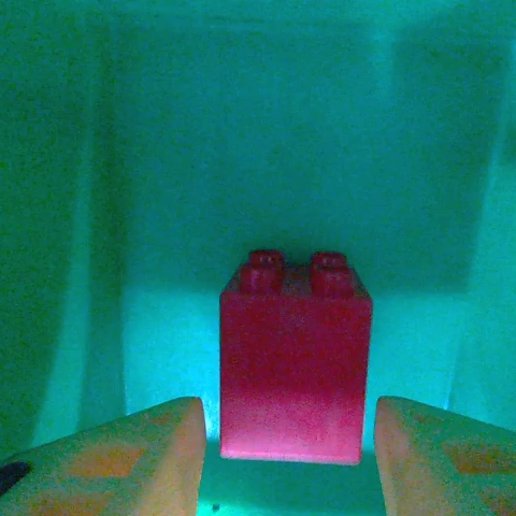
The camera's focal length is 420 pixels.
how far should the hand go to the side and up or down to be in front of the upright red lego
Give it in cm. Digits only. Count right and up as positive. (+0.2, +1.5)
